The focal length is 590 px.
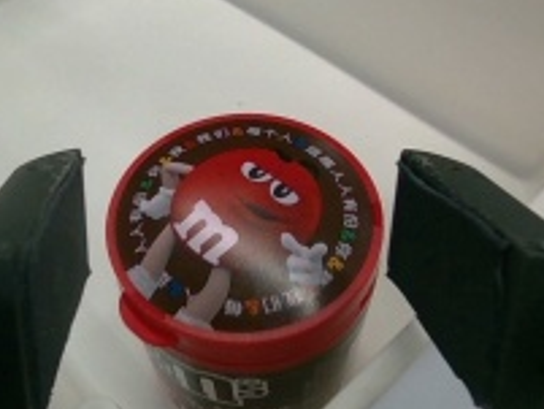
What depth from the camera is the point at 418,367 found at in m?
0.194

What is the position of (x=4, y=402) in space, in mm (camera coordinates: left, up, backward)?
(33, -25, -71)

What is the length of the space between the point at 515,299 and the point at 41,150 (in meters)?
0.217

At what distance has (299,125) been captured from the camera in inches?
5.59

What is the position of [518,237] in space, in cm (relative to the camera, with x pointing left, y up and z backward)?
(-3.1, -0.4, -7.8)

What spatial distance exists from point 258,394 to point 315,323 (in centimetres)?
2.3

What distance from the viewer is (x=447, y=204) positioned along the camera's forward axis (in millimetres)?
90

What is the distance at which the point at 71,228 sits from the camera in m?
0.091

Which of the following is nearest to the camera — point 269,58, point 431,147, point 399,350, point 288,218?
point 399,350

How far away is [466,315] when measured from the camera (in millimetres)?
87

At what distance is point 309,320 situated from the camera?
10.0 cm

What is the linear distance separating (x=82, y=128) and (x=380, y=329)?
0.498ft

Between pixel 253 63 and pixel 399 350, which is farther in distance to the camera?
pixel 253 63

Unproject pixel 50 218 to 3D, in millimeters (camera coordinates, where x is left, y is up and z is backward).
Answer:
(31, -2, -78)

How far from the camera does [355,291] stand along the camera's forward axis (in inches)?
4.11

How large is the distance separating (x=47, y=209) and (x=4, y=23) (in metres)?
0.263

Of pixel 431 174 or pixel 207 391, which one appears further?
pixel 207 391

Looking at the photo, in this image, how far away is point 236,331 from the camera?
3.90 inches

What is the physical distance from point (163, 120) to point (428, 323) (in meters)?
0.184

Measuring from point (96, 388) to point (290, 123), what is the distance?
0.107 meters

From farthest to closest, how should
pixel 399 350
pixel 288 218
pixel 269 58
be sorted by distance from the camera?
pixel 269 58
pixel 288 218
pixel 399 350

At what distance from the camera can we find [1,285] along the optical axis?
0.220 feet

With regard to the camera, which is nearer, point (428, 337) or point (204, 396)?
point (428, 337)
